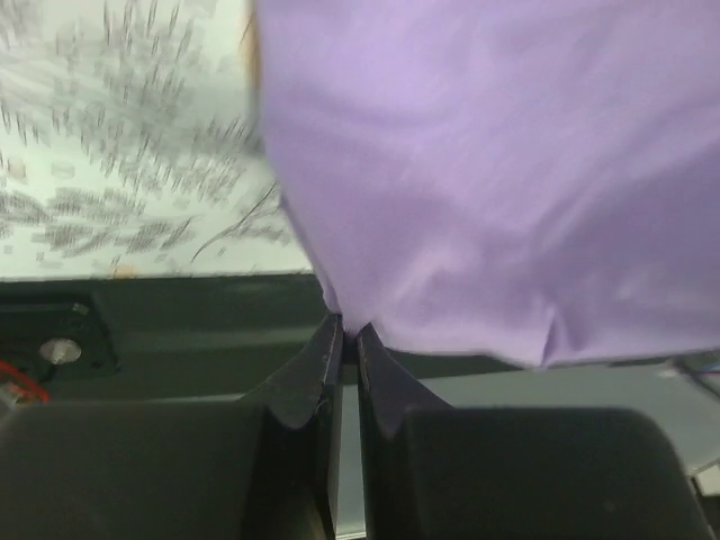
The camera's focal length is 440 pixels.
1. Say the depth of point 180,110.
Its depth is about 0.171 m.
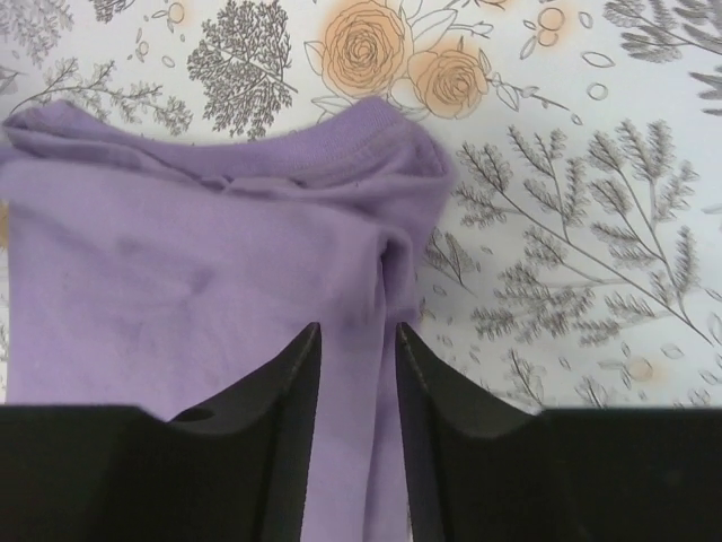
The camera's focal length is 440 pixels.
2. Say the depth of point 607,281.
Its depth is about 0.176 m.
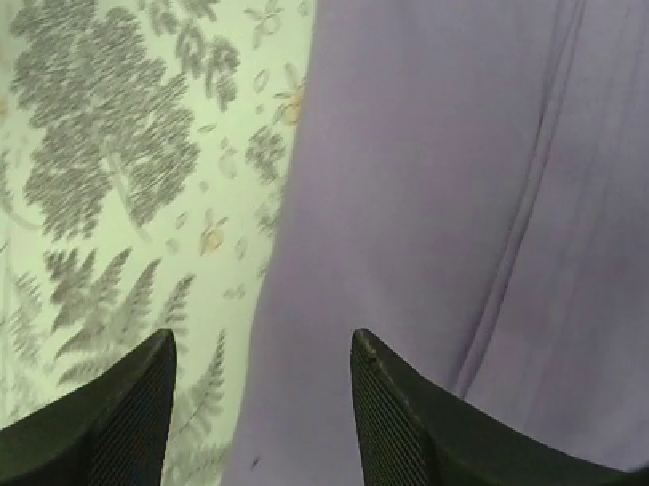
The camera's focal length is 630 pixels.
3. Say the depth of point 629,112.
Its depth is about 0.212 m.
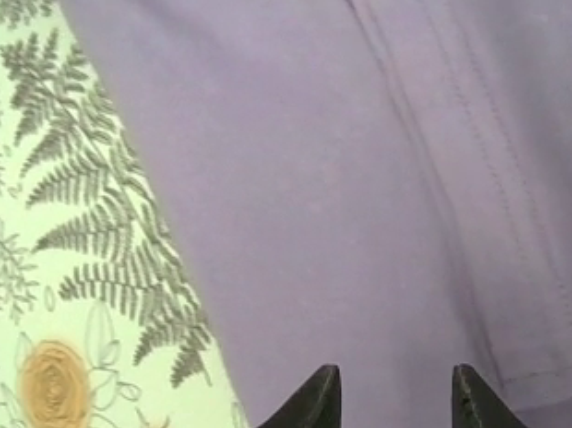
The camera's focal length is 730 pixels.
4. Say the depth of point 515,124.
Its depth is about 0.179 m.
